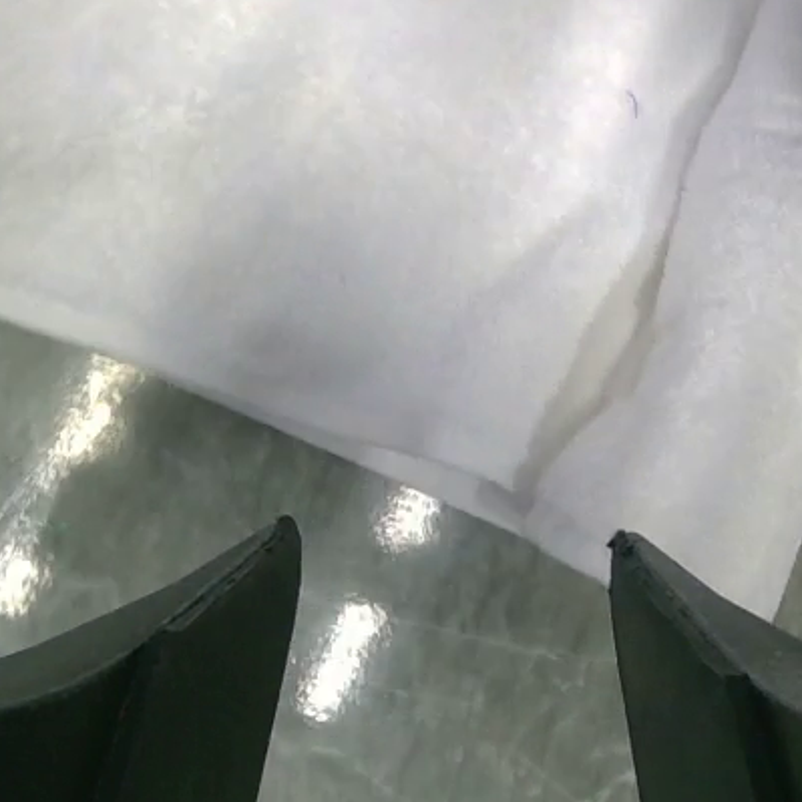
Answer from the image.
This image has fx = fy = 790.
Is the closest approach of the TCP's axis to the white towel near (x=370, y=206) within 0.013 meters? No.
How far is it, along the gripper's heading, from the fingertips to the white towel near (x=370, y=206) in m? 0.126 meters.
